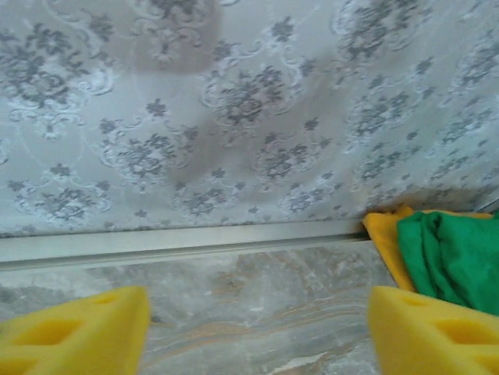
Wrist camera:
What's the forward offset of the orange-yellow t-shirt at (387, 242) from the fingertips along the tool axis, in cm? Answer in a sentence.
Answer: To be level with the orange-yellow t-shirt at (387, 242), the gripper must still advance 24.7 cm.
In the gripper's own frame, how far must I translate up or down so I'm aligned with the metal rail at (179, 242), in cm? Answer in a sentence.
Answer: The up/down move of the end effector in its own frame that lines it up with the metal rail at (179, 242) is 10.7 cm down.
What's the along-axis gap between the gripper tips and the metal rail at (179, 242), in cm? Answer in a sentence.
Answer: The along-axis distance from the fingertips to the metal rail at (179, 242) works out to 18.0 cm.
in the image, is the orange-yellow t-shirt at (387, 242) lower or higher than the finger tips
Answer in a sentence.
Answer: In the image, the orange-yellow t-shirt at (387, 242) appears higher than the finger tips.
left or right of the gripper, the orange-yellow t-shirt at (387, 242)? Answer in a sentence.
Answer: Horizontally, the orange-yellow t-shirt at (387, 242) is offset from the gripper to the right.
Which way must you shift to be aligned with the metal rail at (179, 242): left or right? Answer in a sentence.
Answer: To line up with the metal rail at (179, 242), the gripper must shift left.
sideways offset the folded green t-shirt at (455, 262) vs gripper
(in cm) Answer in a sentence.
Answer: The horizontal offset in the image from the tool tip to the folded green t-shirt at (455, 262) is 22.2 cm to the right.
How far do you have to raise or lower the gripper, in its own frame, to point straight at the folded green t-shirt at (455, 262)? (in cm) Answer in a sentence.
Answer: The gripper's vertical error to the folded green t-shirt at (455, 262), expressed in its own frame, is 14.9 cm down.
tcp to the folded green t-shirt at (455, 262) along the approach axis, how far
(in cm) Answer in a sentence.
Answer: The folded green t-shirt at (455, 262) lies ahead of the gripper tips, along the gripper axis, by 20.2 cm.
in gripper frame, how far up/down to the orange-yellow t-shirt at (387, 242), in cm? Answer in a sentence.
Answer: In the gripper's own frame, the vertical correction needed to align with the orange-yellow t-shirt at (387, 242) is 15.4 cm down.
